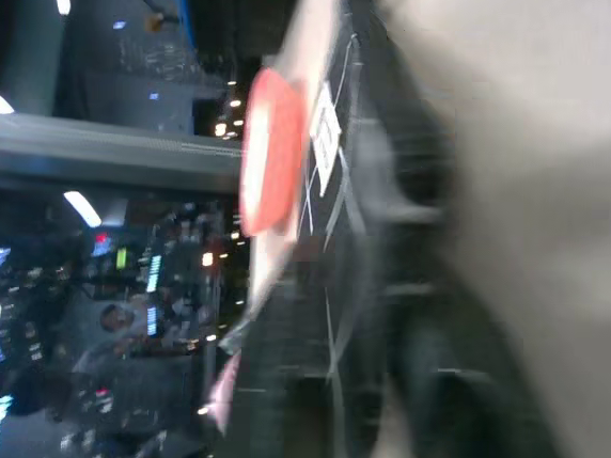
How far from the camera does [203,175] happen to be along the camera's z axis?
2.670 feet

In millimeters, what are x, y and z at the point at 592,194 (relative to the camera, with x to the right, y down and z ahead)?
(49, -6, 70)

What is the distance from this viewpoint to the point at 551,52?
8.0 cm

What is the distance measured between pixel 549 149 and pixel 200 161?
765mm

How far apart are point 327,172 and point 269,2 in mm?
341

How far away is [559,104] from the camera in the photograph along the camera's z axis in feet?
0.26

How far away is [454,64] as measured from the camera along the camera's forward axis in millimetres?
113

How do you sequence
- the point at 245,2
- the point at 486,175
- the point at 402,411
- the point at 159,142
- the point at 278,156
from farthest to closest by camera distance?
the point at 159,142, the point at 245,2, the point at 278,156, the point at 486,175, the point at 402,411

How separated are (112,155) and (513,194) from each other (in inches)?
30.49

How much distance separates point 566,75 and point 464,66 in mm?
35

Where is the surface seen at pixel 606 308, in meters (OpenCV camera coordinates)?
(0.049, 0.013, 0.066)

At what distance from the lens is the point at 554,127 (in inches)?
3.08

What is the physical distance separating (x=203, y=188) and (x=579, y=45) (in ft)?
2.59

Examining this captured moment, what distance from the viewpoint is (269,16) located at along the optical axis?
16.07 inches

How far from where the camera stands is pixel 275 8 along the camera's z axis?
0.40 m

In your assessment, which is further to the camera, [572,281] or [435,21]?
[435,21]

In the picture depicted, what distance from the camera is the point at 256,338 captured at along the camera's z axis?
0.218 feet

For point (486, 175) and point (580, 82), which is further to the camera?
point (486, 175)

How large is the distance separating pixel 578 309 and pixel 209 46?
1.470 ft

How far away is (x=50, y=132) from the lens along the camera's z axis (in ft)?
2.55

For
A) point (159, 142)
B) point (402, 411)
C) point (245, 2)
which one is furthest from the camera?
point (159, 142)

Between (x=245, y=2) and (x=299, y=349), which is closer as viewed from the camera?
(x=299, y=349)

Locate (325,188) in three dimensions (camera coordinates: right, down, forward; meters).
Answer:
(0.005, -0.011, 0.114)
